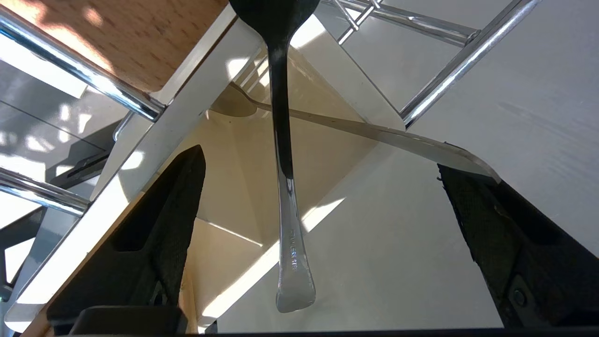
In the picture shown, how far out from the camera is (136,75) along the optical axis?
86 millimetres

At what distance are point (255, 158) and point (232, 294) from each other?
0.076 meters

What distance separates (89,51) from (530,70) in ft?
0.571

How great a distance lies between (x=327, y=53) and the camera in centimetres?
9.4

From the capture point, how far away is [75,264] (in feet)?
0.375

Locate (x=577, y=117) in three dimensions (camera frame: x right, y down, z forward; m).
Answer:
(0.112, -0.022, 0.121)

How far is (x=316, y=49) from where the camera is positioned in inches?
3.65

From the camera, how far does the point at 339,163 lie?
0.428ft

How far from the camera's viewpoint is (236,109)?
8.24 inches

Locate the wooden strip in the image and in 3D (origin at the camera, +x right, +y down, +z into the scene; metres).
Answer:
(140,42), at (-0.043, -0.035, 0.082)

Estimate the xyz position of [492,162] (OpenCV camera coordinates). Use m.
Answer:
(0.086, -0.005, 0.134)

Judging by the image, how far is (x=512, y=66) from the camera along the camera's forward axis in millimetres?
146

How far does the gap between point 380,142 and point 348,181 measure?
2.1 centimetres

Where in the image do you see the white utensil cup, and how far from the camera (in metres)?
(233, 155), 0.190 metres

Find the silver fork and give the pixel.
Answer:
(288, 219)

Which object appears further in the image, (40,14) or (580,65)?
(580,65)

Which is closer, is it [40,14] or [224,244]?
[40,14]

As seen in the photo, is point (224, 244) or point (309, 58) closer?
point (309, 58)

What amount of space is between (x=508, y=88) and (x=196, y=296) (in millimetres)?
182

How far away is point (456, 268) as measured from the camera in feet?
0.415
